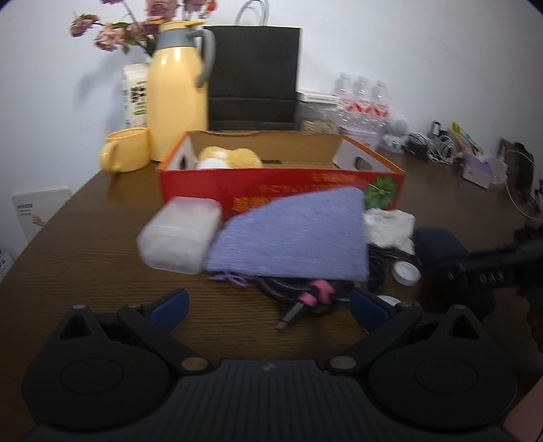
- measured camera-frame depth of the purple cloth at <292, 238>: 22.6 centimeters.
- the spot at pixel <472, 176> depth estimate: 58.9 centimeters.
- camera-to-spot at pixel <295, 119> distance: 63.7 centimeters.
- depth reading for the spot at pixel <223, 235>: 25.3 centimeters.
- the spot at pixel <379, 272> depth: 23.3 centimeters.
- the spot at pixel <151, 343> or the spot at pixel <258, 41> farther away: The spot at pixel <258, 41>.
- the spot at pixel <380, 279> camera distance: 22.8 centimeters.
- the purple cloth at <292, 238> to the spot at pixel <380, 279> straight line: 9.7 centimeters.
